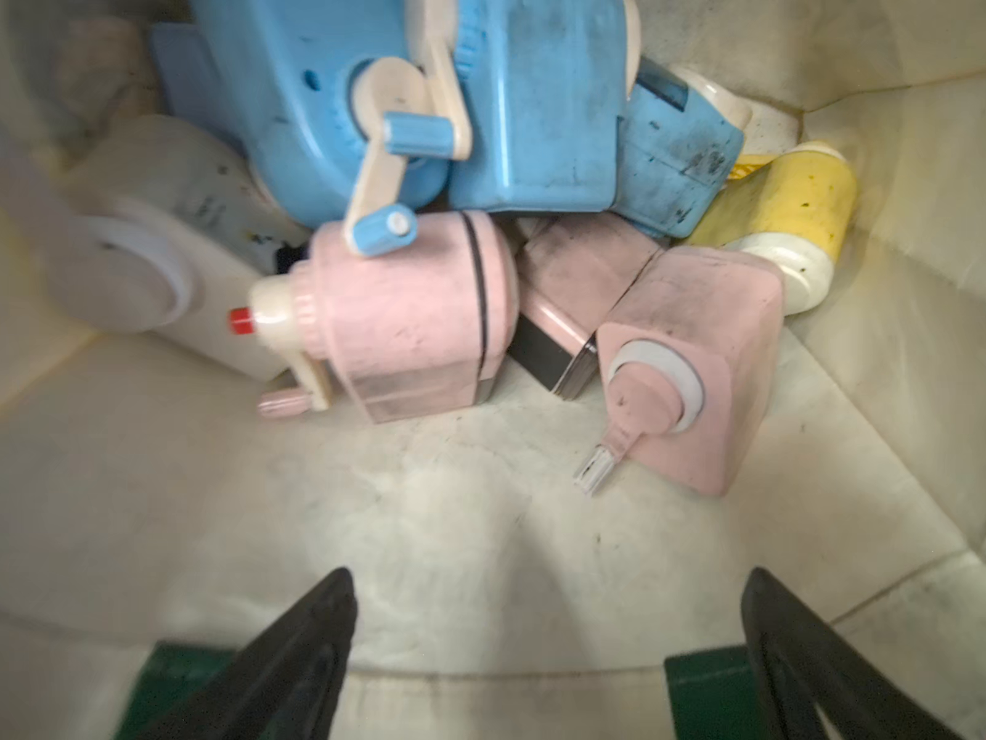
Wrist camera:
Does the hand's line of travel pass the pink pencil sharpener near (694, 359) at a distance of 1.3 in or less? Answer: No.
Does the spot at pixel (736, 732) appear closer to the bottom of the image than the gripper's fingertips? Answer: Yes.
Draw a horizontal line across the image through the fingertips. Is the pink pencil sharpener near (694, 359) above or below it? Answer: Above.
